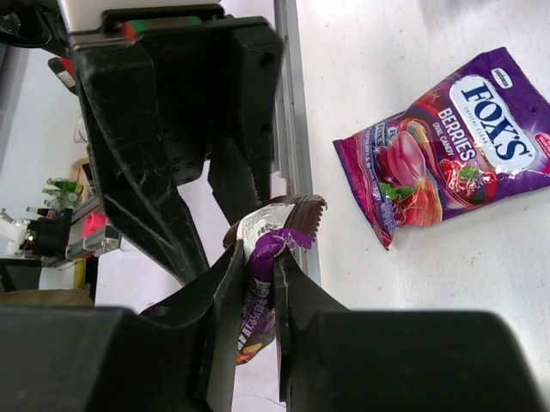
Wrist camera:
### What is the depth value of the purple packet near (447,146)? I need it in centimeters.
27.8 centimeters

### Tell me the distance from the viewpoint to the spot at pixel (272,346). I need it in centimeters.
40.0 centimeters

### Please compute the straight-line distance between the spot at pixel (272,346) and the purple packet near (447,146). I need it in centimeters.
28.7 centimeters

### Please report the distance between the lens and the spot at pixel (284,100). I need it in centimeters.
49.4 centimeters

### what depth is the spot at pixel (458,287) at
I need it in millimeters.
283 millimeters

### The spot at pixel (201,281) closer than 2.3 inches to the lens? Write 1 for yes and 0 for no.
0

